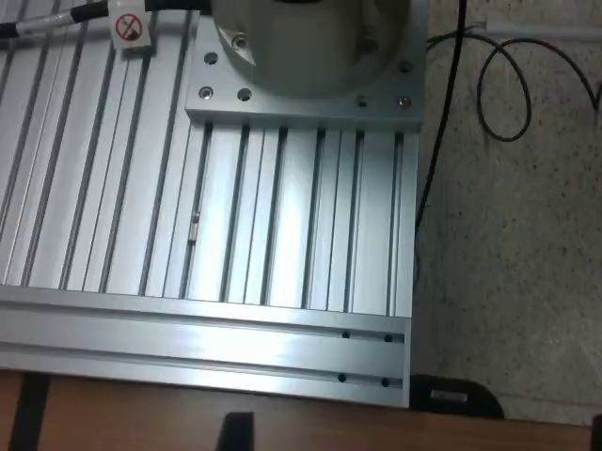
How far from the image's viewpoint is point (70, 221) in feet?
1.453

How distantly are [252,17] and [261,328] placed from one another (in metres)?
0.211

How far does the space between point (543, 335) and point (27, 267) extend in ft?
3.220

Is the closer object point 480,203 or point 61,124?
point 61,124

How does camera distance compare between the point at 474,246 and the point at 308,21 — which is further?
the point at 474,246

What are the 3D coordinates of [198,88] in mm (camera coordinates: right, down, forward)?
(-78, -106, 442)

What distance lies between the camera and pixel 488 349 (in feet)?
3.693

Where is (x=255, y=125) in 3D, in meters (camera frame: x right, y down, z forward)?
(-0.035, -0.080, 0.449)

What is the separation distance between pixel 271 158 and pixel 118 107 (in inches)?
5.28

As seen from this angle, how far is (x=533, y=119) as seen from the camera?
1.260 m

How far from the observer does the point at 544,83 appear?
1282mm

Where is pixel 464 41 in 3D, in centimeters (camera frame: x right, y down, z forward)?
(37.6, -42.6, 133.0)

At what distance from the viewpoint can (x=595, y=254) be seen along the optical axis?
3.817 feet

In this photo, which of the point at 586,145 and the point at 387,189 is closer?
the point at 387,189

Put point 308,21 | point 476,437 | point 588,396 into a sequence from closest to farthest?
point 308,21
point 476,437
point 588,396

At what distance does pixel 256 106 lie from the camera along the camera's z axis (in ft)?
1.425

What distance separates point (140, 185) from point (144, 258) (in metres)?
0.059

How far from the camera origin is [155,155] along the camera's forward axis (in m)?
0.453

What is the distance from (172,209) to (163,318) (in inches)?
3.31

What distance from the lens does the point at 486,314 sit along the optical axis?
1144 mm

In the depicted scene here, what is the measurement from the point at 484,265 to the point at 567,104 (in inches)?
16.19

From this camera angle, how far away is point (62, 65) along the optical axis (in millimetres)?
484

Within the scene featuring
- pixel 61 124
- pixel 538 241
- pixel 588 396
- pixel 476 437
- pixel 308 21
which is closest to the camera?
pixel 308 21
